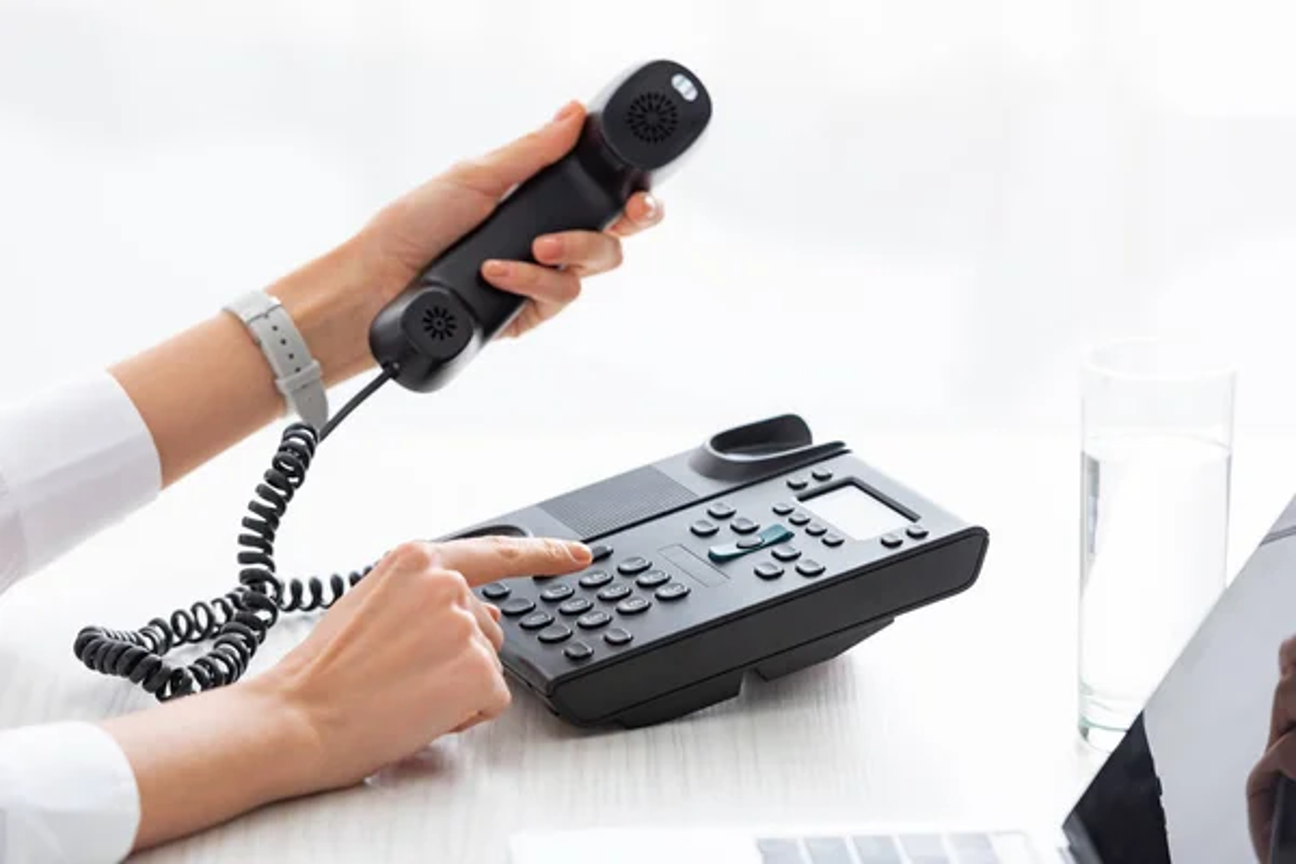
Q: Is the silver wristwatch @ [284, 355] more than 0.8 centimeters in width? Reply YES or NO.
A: YES
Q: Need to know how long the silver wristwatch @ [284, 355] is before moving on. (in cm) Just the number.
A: 6.9
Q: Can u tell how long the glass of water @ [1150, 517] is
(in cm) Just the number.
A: 14.9
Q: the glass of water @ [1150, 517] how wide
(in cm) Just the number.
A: 5.2
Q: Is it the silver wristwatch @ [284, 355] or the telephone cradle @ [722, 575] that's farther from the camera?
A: silver wristwatch
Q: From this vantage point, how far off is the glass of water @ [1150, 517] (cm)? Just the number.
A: 107.1
